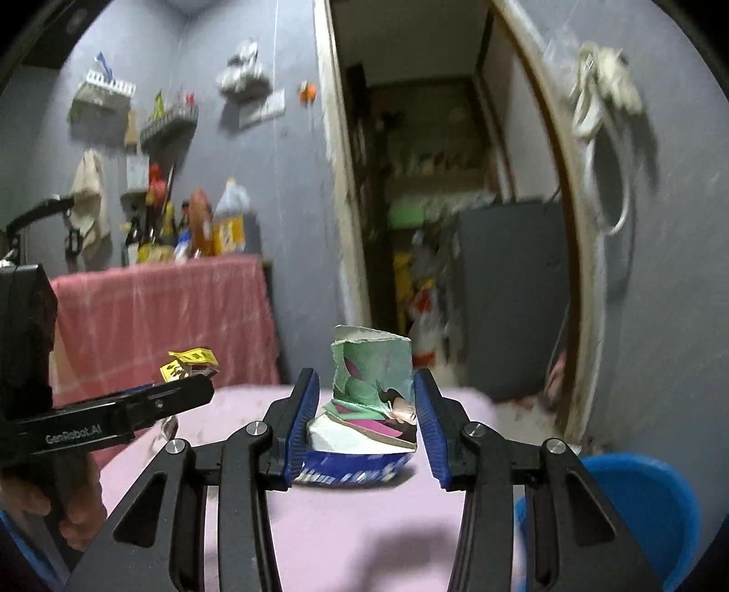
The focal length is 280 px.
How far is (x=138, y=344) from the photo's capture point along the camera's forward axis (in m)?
0.334

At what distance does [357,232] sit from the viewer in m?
0.767

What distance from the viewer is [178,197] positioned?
828 millimetres

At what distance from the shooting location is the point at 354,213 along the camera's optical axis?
0.753 meters

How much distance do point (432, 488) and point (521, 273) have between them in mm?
1015

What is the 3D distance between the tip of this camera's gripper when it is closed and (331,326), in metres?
0.664

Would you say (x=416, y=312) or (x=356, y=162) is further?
(x=416, y=312)

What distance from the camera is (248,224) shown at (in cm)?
72.4

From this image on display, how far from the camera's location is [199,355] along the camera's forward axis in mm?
183

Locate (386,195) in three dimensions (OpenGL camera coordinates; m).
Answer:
(0.177, 0.774, -1.886)

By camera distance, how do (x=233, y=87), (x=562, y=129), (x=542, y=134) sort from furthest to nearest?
(x=542, y=134) > (x=233, y=87) > (x=562, y=129)

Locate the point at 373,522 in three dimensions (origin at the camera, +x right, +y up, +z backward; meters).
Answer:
(0.009, -0.167, -0.166)

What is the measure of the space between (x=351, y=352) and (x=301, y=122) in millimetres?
826

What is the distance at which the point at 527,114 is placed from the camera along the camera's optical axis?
0.999 meters

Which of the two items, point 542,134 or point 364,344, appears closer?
point 364,344

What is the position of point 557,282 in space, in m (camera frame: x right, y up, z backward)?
(0.820, 0.093, -0.961)

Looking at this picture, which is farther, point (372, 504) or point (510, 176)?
point (510, 176)

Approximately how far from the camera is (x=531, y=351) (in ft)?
3.353

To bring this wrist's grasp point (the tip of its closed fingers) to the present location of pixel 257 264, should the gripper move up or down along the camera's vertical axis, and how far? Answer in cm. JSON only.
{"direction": "up", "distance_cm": 14.2}

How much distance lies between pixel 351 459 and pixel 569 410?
90.5cm

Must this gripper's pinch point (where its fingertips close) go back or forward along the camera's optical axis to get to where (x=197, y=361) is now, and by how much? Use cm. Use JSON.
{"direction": "forward", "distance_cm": 4.8}

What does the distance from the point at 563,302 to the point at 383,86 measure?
2.011m

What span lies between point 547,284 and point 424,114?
159.3 centimetres

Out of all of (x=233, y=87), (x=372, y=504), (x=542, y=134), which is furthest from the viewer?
(x=542, y=134)

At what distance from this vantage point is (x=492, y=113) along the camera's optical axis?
57.79 inches

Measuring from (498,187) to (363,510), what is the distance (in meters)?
1.995

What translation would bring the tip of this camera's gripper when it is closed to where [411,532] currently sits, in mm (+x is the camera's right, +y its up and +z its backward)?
(35, -130, -22)
